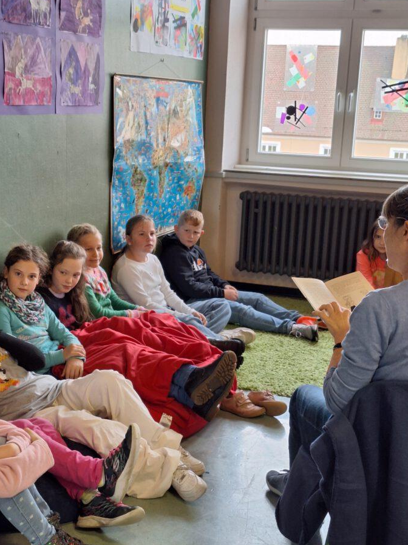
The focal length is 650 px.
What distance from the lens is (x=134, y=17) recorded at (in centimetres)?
331

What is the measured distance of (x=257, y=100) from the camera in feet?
15.8

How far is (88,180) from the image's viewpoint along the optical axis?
3031mm

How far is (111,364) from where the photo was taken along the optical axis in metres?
2.47

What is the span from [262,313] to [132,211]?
39.6 inches

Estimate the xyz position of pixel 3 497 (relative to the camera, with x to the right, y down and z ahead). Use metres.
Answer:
(-0.50, 0.56, 1.61)

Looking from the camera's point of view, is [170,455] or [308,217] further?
[308,217]

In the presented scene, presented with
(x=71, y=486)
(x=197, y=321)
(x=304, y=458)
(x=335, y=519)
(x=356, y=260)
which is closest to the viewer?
(x=335, y=519)

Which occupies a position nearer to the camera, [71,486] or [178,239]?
[71,486]

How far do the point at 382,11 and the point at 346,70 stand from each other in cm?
44

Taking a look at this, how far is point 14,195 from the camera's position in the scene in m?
2.48

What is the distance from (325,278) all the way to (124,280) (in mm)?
1842

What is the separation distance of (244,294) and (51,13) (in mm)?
2080

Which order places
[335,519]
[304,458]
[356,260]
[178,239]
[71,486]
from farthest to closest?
[356,260] > [178,239] > [71,486] > [304,458] > [335,519]

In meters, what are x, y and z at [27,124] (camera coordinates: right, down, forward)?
(-0.68, -0.57, 2.51)

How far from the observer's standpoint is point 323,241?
4.55 meters

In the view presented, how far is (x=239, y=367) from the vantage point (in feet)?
10.4

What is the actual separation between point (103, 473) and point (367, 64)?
11.9ft

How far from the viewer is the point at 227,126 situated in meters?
4.59

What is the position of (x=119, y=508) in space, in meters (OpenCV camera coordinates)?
(-0.24, 0.68, 1.85)

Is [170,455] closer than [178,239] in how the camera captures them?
Yes

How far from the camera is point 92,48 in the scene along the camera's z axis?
2912 mm

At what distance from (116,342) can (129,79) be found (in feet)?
4.70
